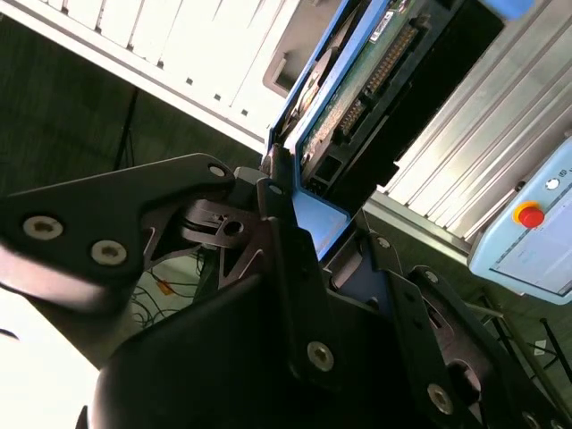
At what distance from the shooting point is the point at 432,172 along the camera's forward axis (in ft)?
1.671

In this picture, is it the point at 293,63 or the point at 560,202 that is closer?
the point at 293,63

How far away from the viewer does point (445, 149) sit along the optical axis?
49.0 centimetres

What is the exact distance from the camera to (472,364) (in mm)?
103

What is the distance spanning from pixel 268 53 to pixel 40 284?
0.422 m

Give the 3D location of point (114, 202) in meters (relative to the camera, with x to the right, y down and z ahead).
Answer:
(-0.040, -0.002, 0.082)

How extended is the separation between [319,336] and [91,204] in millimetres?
58

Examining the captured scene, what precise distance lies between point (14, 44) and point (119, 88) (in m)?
0.358

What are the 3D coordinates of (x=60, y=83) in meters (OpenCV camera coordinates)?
(-0.802, -0.457, 1.249)

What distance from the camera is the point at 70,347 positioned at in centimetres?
6.5

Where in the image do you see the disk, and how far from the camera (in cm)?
(357, 98), 12.2 cm

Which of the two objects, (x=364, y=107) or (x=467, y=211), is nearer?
(x=364, y=107)

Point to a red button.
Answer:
(530, 216)

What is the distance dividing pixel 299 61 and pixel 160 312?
1.485 metres

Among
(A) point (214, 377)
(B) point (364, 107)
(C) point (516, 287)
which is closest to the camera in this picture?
(A) point (214, 377)

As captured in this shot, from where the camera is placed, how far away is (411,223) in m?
0.556

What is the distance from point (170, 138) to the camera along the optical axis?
1.347m

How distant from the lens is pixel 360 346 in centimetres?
8.4

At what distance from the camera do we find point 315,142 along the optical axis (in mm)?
148
